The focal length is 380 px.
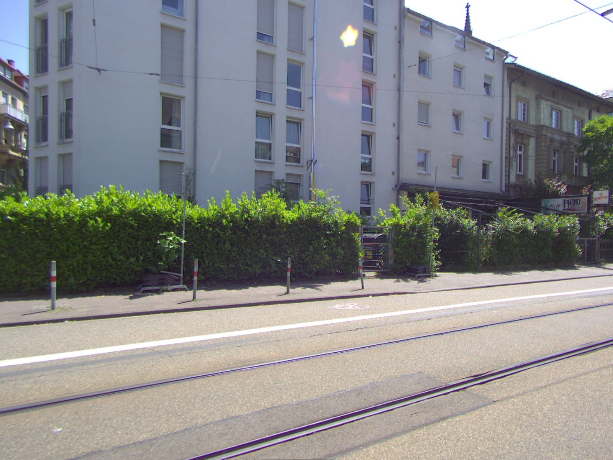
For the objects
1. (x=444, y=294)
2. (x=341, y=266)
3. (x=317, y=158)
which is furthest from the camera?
(x=317, y=158)

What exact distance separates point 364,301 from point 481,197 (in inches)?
839

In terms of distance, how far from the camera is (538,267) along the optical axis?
17908mm

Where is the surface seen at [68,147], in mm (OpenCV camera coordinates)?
(-8858, -2947, 13866)

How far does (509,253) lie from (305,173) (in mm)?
10390

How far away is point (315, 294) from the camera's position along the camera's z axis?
9.46m

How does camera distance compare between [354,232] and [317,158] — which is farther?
[317,158]

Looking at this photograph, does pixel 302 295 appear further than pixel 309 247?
No

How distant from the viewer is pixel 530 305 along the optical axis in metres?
8.04

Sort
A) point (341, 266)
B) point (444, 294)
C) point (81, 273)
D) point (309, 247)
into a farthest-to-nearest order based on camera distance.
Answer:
1. point (341, 266)
2. point (309, 247)
3. point (444, 294)
4. point (81, 273)

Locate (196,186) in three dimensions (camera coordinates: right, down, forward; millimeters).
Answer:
(-4736, -1775, 16109)

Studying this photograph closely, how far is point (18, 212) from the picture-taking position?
8.24 m

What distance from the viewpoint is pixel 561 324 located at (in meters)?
6.47

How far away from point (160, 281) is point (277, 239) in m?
3.73

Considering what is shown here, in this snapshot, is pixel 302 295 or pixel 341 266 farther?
pixel 341 266

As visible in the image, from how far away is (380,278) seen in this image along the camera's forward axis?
12748 mm

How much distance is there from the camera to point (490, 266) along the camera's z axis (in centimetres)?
1748

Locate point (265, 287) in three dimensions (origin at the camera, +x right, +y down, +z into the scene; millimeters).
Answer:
(-1113, 1489, 10143)

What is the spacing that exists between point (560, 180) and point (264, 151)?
23449 millimetres

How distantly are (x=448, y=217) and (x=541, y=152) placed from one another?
56.8ft

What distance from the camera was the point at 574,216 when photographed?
20516mm

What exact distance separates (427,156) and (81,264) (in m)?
20.4

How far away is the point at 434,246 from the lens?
60.2 feet
